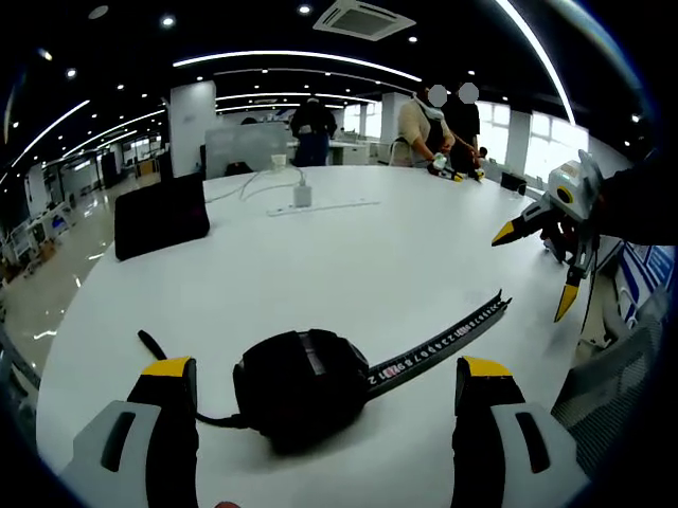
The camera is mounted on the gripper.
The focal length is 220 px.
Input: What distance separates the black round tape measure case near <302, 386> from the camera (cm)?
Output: 9.7
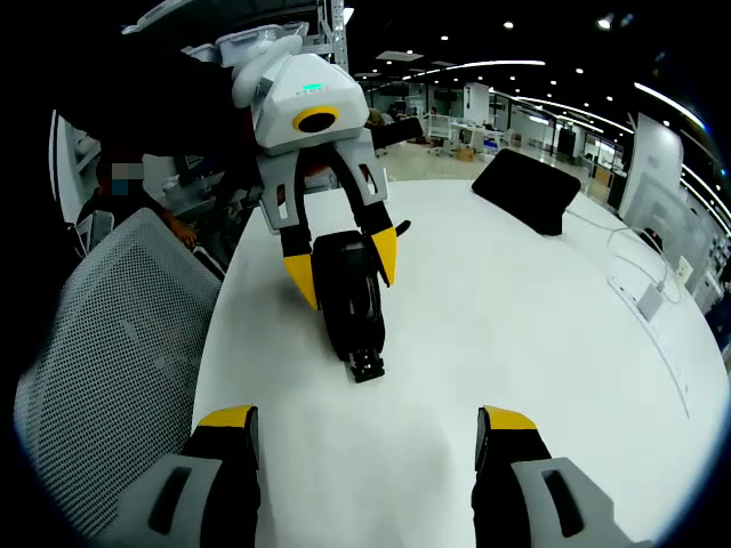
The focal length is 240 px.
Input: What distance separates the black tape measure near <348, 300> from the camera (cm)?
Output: 16.8
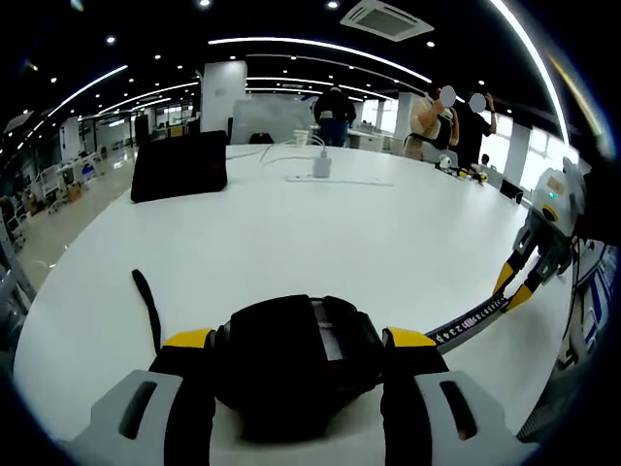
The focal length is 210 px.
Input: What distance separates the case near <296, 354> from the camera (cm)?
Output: 6.4
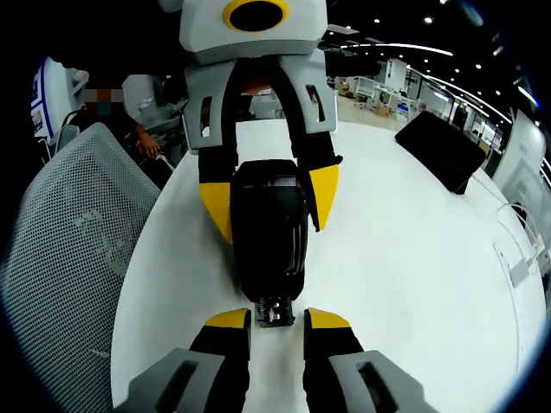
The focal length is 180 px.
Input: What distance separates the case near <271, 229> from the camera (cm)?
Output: 9.7
